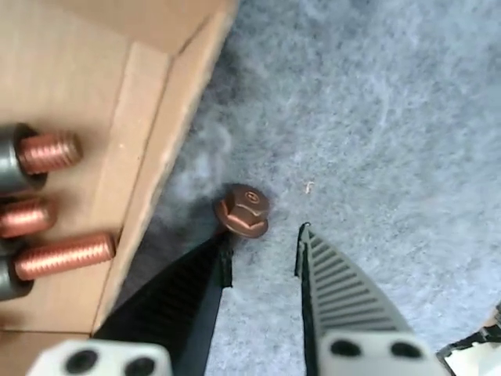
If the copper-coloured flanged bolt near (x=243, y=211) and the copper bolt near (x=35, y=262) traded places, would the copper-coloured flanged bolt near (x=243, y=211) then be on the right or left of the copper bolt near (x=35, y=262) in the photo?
left
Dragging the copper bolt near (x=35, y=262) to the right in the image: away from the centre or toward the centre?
toward the centre
